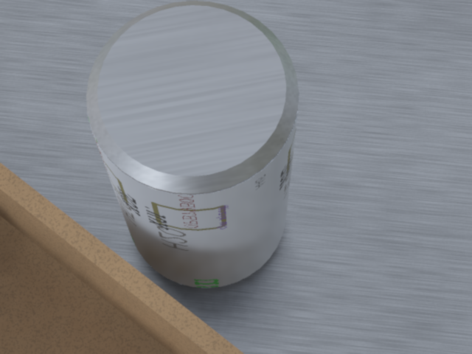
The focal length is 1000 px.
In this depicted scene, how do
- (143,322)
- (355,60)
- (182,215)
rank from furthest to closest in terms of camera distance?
1. (355,60)
2. (143,322)
3. (182,215)

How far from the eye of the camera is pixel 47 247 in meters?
0.39

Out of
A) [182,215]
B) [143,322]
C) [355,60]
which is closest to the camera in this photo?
[182,215]

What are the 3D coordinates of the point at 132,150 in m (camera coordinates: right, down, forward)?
(-0.031, -0.008, 0.299)

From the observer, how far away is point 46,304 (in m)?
0.41

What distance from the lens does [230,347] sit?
1.067ft

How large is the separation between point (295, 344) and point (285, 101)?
132 mm

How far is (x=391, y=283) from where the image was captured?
40.9cm

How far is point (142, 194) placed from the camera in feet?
1.02

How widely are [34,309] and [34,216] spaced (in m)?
0.07

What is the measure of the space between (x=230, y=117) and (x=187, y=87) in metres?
0.02

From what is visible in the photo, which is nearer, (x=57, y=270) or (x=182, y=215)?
(x=182, y=215)

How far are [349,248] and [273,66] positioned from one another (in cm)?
12.9

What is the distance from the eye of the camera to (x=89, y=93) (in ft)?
1.01

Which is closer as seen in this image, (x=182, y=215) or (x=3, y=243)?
(x=182, y=215)

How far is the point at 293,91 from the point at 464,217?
142mm

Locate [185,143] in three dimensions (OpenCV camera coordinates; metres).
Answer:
(-0.015, -0.010, 0.300)

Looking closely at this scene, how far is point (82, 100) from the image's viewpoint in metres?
0.44

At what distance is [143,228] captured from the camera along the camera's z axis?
0.35 metres

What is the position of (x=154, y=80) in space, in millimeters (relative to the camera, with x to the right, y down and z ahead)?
(-25, -30, 307)

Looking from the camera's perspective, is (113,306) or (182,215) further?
(113,306)

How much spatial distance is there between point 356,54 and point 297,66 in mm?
27

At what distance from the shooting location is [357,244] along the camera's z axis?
415mm
